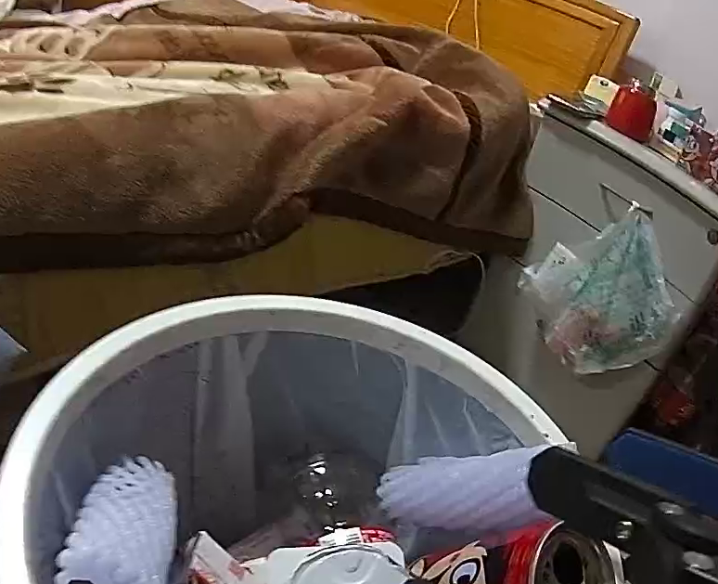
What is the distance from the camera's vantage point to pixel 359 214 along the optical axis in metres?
0.782

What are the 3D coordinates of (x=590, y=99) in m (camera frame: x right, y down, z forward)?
(0.437, -0.378, 0.971)

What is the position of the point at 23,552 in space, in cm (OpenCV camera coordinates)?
(-9.7, 7.3, 13.3)

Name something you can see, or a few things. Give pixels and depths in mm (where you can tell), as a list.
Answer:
- white bin (15,473): 154 mm
- pale purple foam net (446,491)
- brown blanket (160,138): 588 mm

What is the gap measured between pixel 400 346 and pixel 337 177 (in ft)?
1.562

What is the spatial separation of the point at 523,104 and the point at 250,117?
1.660 feet

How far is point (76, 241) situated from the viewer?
513 millimetres

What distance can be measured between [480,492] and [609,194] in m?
0.781

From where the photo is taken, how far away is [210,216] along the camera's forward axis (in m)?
0.609

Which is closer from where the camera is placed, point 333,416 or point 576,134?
point 333,416

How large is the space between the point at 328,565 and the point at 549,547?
0.247 feet

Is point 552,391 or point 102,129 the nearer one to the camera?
point 102,129

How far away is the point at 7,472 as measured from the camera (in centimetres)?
15.4

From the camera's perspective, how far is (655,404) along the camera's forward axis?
967 millimetres

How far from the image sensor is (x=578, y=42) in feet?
3.786

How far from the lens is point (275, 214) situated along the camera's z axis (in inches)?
25.96

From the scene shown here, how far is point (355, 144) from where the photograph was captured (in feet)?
2.406
